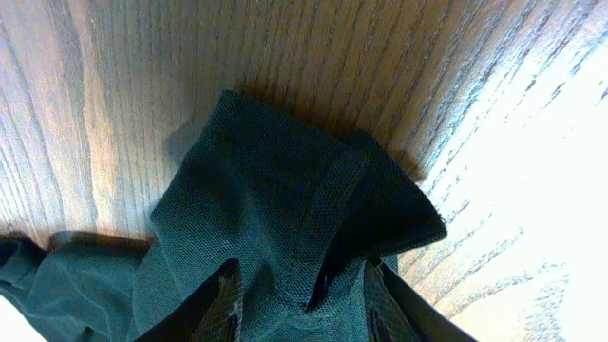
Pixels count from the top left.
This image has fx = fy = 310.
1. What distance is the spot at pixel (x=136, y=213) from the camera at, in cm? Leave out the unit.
16.5
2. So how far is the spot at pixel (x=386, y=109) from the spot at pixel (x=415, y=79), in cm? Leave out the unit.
1.2
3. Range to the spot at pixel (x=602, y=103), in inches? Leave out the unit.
3.0
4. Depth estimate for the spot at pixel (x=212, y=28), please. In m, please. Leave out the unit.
0.098
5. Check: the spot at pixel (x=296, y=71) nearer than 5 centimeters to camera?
no
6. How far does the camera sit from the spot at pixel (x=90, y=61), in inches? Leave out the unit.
4.8
